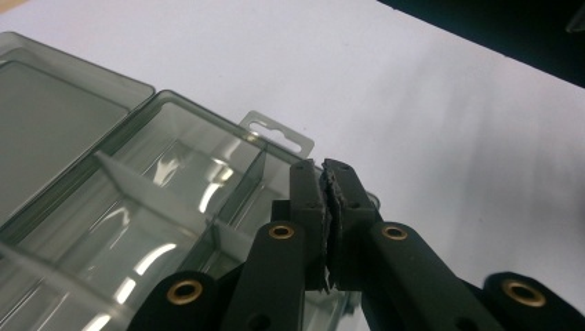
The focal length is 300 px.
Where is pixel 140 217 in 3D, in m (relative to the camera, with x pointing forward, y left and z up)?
(0.167, 0.085, -0.029)

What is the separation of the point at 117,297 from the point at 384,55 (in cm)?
27.2

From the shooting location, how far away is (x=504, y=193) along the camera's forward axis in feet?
0.715

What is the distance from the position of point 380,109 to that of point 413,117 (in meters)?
0.028

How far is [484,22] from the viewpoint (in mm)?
347

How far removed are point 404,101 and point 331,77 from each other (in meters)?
0.064

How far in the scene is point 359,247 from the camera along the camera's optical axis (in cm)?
7.7

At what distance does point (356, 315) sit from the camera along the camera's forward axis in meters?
0.159

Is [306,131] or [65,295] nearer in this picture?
[65,295]

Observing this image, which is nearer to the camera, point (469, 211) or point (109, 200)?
point (109, 200)

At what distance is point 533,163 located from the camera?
0.238 m

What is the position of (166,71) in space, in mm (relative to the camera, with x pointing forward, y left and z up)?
(226, 96, 72)

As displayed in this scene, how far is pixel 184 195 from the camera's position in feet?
0.581

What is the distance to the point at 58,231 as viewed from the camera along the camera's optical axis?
15.0 centimetres

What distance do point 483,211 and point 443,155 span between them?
4.8cm

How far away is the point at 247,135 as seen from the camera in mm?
162

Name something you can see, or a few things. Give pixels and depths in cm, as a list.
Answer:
- box [171,179]: 18.0 cm

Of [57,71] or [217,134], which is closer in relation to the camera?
[217,134]
